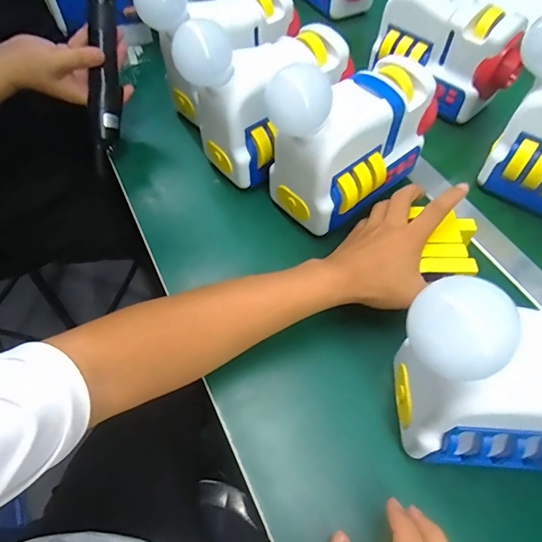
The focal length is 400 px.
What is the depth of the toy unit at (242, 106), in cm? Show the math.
Edges: (173, 63), (353, 64)
Real span: about 22.1 cm
Span in the image = sqrt((353 - 173)^2 + (64 - 63)^2) = 180 px
Depth = focal length * real span / span in the image = 400 * 22.1 / 180 = 49.1 cm
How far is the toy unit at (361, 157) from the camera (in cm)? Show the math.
Edges: (318, 68), (318, 236)
Real span: about 19.0 cm
Span in the image = 236 - 68 = 168 px
Depth = focal length * real span / span in the image = 400 * 19.0 / 168 = 45.2 cm
